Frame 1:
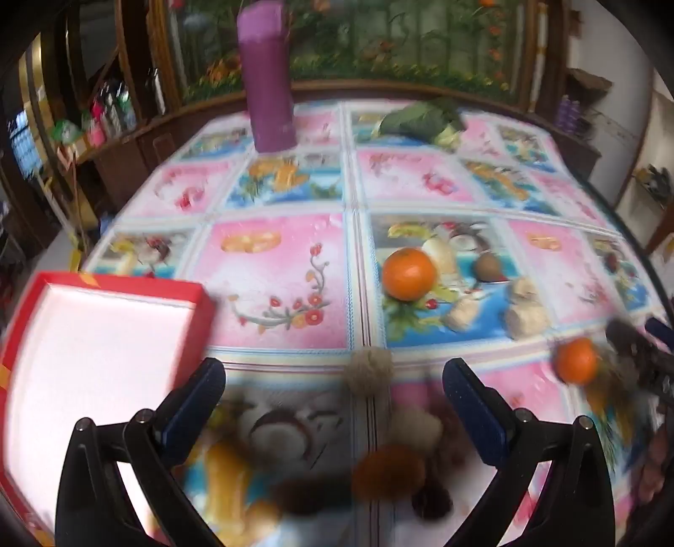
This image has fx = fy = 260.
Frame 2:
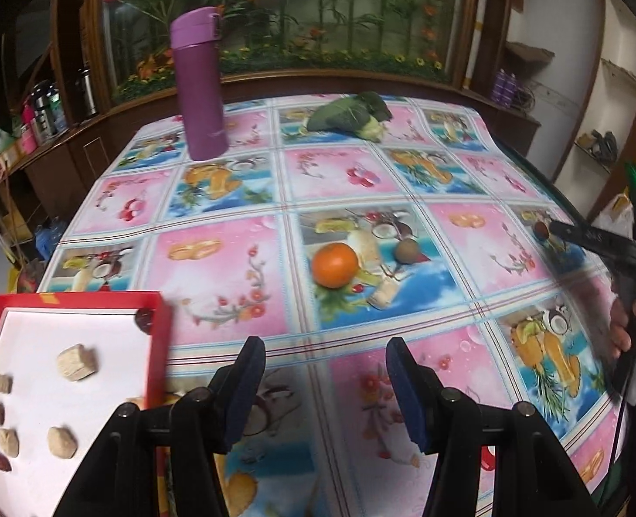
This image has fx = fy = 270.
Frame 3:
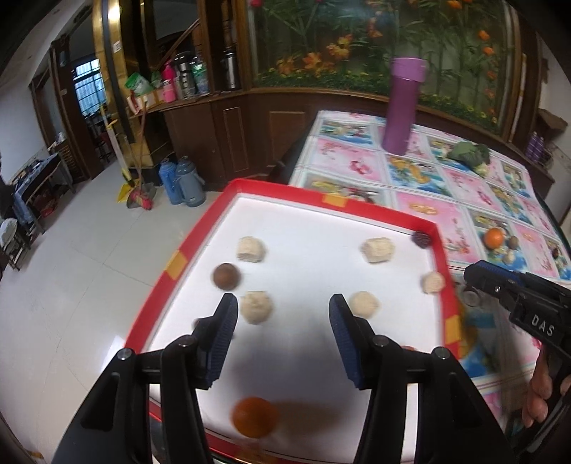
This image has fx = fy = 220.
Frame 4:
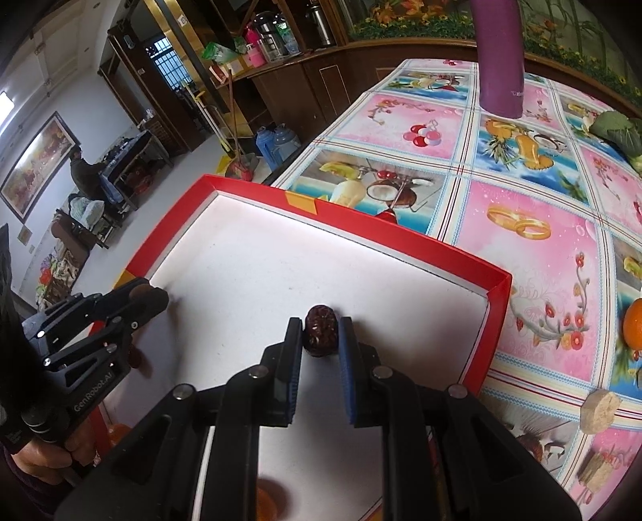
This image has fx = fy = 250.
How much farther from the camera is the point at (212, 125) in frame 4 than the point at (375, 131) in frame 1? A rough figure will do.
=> 144 centimetres.
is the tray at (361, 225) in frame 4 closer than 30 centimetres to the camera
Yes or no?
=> Yes.
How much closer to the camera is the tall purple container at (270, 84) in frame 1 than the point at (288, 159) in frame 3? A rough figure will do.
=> 13 centimetres.
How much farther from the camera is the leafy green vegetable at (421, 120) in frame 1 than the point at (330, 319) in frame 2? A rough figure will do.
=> 13 centimetres.
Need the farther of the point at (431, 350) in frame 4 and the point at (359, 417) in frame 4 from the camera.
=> The point at (431, 350) in frame 4.
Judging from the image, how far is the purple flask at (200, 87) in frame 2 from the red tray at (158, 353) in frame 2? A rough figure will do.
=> Approximately 32 centimetres.
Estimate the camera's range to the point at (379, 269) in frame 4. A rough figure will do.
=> Approximately 14 centimetres.
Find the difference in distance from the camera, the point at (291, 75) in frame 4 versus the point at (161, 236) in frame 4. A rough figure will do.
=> Approximately 85 centimetres.
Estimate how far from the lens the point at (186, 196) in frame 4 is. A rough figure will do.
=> Approximately 21 centimetres.
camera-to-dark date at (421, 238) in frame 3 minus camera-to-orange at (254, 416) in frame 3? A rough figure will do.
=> Approximately 12 centimetres.
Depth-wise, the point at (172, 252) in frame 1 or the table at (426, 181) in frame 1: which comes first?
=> The point at (172, 252) in frame 1.
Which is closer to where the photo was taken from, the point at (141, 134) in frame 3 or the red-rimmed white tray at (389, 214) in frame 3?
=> The red-rimmed white tray at (389, 214) in frame 3.
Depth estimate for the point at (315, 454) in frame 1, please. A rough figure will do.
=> Approximately 11 centimetres.
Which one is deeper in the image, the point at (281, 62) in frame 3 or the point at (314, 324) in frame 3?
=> The point at (281, 62) in frame 3.
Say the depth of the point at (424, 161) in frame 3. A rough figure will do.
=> Approximately 40 centimetres.
